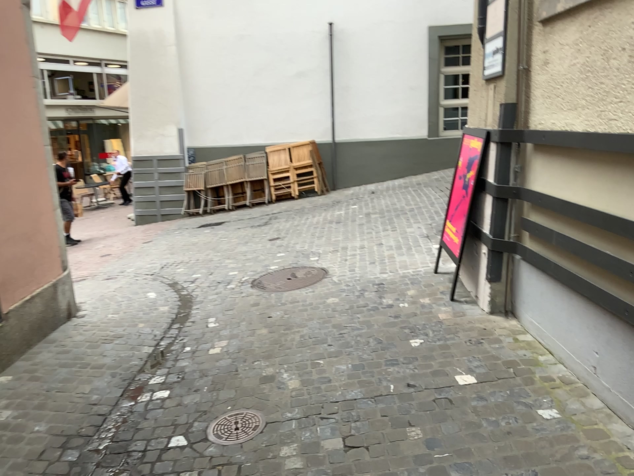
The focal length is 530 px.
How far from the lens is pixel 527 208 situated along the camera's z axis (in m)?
3.04

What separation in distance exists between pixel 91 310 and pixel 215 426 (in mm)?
2286

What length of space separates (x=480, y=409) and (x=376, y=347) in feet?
2.83

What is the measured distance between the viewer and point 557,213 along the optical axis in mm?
2752

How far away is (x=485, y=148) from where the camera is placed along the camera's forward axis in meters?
3.38

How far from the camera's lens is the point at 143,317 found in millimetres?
4258

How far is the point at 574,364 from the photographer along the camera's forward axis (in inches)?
104

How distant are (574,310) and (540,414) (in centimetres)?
55

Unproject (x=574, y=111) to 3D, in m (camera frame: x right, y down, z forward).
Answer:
(1.27, -0.61, 2.55)

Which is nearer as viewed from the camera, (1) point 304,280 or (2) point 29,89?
(2) point 29,89

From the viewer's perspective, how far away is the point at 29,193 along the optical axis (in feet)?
12.8

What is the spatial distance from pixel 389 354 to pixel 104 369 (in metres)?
1.81

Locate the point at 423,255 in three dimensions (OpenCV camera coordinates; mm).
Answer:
(1021, 156, 4805)

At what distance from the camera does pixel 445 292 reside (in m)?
3.93

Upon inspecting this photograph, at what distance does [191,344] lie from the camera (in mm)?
3670

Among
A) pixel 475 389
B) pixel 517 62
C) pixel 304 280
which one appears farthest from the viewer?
pixel 304 280

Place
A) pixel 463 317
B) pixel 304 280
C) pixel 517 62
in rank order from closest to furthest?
pixel 517 62, pixel 463 317, pixel 304 280

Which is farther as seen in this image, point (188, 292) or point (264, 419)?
point (188, 292)

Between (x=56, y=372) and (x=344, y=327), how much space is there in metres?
1.86

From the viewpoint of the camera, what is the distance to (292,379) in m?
3.02

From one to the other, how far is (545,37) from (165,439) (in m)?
2.85

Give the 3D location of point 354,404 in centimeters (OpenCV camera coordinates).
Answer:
(22, 85, 270)

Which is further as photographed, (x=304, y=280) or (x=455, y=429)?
(x=304, y=280)
